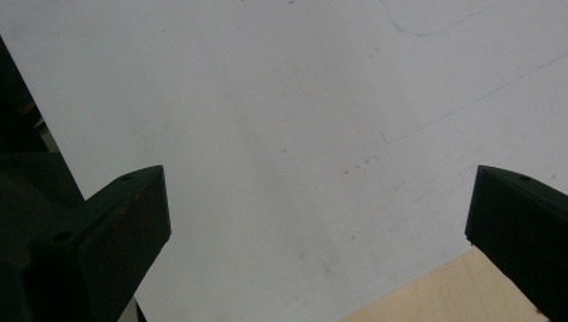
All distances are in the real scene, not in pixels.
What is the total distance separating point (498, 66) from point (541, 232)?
0.273 metres

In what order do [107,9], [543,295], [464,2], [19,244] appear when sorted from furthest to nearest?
[19,244], [464,2], [107,9], [543,295]

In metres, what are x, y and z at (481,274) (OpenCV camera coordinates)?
(0.194, 0.111, 0.300)

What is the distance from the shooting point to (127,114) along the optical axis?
0.253 m

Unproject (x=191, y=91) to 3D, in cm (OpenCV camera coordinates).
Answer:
(-7.7, -5.7, 25.7)

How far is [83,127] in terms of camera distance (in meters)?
0.251

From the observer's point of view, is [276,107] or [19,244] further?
[19,244]

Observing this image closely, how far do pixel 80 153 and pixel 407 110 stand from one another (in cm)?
27.9

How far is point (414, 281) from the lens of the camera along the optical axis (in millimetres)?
288

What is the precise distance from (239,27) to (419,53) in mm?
160

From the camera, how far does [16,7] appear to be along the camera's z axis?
9.62 inches

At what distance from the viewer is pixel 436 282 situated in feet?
0.965

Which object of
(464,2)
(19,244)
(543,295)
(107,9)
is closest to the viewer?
(543,295)

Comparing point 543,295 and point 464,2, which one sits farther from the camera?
point 464,2

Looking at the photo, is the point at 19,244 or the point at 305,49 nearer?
the point at 305,49

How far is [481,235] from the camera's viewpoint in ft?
0.294

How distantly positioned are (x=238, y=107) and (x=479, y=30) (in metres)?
0.230

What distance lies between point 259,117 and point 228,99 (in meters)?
0.030

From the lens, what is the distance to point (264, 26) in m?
0.261

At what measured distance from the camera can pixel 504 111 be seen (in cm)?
28.1

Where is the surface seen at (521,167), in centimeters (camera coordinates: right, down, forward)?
(22.2, 0.6, 28.4)

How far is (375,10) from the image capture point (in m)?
0.269

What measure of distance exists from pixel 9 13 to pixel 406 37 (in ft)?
1.072
